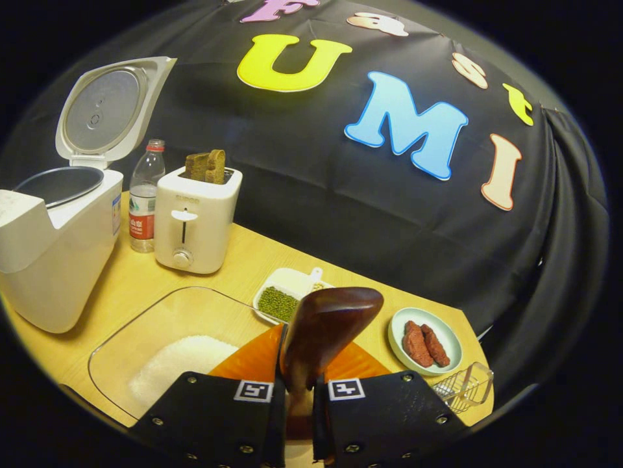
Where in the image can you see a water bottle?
(144, 201)

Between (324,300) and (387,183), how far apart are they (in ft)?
1.77

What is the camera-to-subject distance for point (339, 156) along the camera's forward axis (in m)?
0.51

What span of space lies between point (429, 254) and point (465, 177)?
30.7 cm

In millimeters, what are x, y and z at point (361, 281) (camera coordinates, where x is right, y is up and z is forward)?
(122, -129, 490)

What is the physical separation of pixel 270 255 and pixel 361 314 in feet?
1.33

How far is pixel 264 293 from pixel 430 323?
1.223 ft

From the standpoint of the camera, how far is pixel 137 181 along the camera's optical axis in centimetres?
22.5

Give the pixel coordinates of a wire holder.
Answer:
(466,387)

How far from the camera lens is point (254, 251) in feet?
1.45

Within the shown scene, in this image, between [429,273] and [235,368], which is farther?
[429,273]

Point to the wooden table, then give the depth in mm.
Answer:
[245, 257], 406 mm

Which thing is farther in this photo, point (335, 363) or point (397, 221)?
point (397, 221)

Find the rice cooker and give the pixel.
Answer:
[50,253]

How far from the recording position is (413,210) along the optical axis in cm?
55.1

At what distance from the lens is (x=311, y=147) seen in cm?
50.1

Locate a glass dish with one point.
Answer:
(141, 332)

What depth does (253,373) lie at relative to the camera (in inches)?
2.92

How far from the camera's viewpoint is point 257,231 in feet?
1.92

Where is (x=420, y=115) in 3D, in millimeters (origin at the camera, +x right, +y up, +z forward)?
(324, 389, 454)

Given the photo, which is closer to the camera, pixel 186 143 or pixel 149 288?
pixel 149 288

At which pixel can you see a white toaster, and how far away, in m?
(193, 218), 0.237 m

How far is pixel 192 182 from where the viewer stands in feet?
0.81
